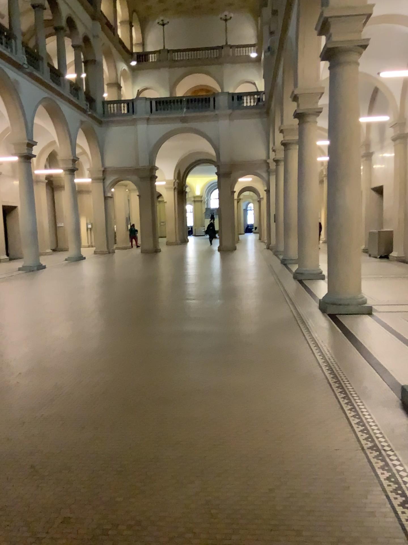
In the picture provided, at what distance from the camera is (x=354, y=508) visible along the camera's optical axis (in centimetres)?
240

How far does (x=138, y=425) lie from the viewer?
11.3 feet

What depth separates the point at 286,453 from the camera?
9.78ft

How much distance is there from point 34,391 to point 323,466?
267 cm

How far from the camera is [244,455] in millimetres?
2980

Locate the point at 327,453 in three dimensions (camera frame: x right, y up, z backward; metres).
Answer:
(0.82, -1.23, -2.96)

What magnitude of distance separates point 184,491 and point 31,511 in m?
0.84

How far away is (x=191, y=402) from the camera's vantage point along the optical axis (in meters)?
3.86

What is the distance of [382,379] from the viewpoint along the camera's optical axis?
4152 mm

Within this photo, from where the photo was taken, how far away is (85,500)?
253 centimetres

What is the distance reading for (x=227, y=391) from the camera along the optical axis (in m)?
4.08

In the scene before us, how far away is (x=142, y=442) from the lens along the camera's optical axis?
3191 mm

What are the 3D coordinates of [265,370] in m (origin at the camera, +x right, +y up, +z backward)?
(0.63, -1.05, -4.56)

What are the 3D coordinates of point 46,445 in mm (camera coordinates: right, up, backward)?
(-1110, -1264, -3197)
